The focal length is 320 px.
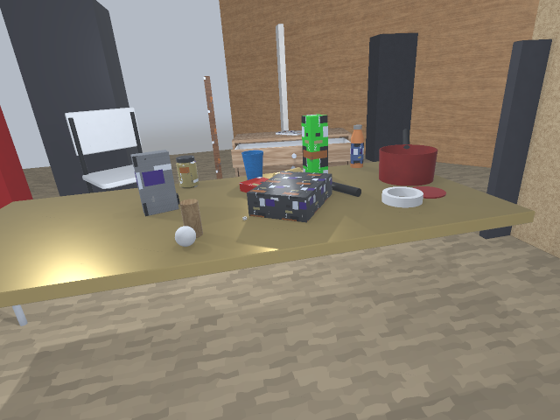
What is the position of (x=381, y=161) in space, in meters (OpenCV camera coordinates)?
(0.318, -0.153, 1.016)

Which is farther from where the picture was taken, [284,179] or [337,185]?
[337,185]

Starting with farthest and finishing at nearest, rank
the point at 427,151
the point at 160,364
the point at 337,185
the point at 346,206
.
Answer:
the point at 160,364 → the point at 427,151 → the point at 337,185 → the point at 346,206

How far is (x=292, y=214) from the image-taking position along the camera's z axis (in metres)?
0.763

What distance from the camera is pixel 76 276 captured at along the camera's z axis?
58.9 centimetres

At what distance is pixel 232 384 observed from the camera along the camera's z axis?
1.082 meters

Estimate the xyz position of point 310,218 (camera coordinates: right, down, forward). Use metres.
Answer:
(0.072, 0.020, 0.774)

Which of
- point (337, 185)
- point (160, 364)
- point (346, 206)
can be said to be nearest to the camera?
point (346, 206)

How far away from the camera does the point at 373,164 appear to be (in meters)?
1.240

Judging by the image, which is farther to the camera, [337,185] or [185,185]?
[185,185]

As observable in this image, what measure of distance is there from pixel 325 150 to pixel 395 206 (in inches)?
15.09

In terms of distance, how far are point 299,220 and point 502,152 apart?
1.552 meters

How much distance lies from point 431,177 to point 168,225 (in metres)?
0.770

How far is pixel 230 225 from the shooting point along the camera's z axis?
768 millimetres

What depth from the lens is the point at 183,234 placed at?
0.652 metres

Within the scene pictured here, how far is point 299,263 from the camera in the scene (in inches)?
70.49

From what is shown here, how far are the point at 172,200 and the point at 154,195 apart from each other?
0.163 feet

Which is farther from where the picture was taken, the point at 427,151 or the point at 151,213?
the point at 427,151

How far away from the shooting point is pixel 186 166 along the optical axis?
1.052 m

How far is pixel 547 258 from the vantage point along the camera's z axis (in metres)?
1.694

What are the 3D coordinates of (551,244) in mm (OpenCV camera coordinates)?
(1442, 183, 1713)

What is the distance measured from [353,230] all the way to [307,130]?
505 mm

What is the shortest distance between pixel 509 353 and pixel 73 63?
9.920 ft
